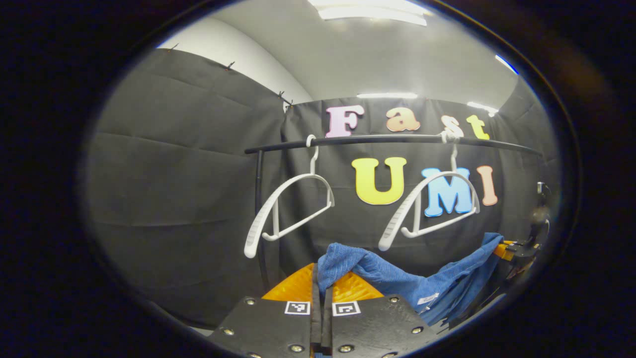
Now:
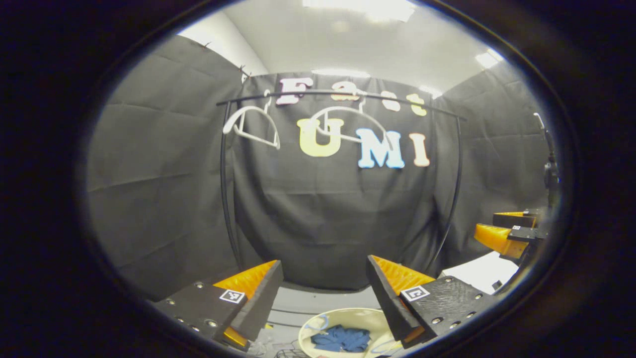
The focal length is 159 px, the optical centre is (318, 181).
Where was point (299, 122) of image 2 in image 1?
[354, 162]
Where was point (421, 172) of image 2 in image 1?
[489, 213]
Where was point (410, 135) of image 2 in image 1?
[478, 169]
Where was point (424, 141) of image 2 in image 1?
[492, 174]
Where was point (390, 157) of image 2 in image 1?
[460, 201]
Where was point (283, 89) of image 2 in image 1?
[331, 121]
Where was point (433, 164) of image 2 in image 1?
[500, 200]
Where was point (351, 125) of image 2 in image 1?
[414, 162]
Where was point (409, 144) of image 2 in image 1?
[477, 181]
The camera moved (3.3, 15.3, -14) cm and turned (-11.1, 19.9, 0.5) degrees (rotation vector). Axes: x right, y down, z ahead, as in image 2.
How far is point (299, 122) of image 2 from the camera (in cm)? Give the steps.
Same point in image 1: (354, 162)
Lens distortion: too large to triangulate
Depth by eye ≈ 105.0 cm
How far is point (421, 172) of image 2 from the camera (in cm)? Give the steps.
Same point in image 1: (489, 213)
Lens distortion: too large to triangulate
Depth by eye ≈ 103.7 cm
